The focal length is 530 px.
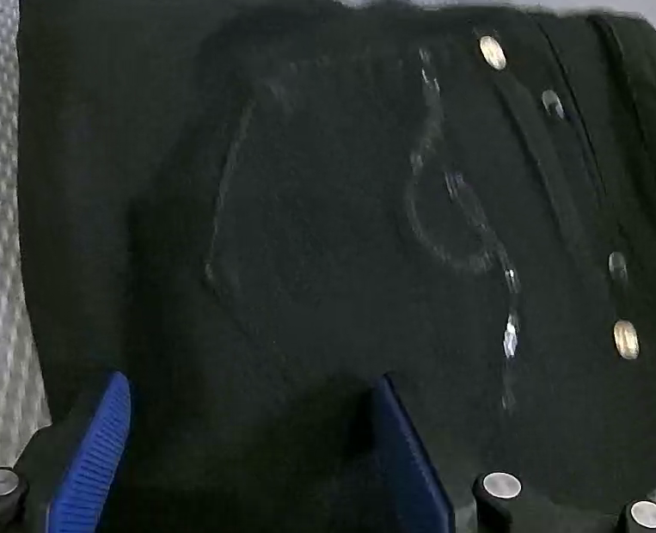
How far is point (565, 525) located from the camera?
71mm

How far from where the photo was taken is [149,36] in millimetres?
147

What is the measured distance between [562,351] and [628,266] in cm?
4.8

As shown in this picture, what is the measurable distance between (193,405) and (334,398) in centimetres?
3.4

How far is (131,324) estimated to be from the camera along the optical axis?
12.3 centimetres

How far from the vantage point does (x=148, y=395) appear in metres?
0.118

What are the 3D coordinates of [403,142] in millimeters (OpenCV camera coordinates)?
(23, -37, 154)

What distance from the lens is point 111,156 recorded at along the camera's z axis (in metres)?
0.133

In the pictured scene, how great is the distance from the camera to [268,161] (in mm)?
140

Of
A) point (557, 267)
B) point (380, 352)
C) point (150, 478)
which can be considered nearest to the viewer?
point (150, 478)

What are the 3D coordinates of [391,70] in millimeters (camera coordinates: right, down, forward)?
(22, -62, 161)

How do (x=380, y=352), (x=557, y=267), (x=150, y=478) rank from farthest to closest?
(x=557, y=267)
(x=380, y=352)
(x=150, y=478)

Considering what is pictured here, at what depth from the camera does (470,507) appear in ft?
0.242

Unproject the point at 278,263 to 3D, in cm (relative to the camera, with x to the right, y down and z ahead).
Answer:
(-1.3, -0.1, 13.3)

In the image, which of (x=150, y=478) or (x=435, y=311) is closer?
(x=150, y=478)

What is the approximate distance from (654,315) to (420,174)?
0.342 feet

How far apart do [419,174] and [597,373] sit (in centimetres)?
8.6

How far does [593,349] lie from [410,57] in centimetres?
11.2

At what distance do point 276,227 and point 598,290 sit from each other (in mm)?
110

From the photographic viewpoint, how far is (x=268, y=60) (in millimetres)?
151

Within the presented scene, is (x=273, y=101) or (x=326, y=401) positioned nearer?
(x=326, y=401)

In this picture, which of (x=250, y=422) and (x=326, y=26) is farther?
(x=326, y=26)

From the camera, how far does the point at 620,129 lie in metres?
0.183
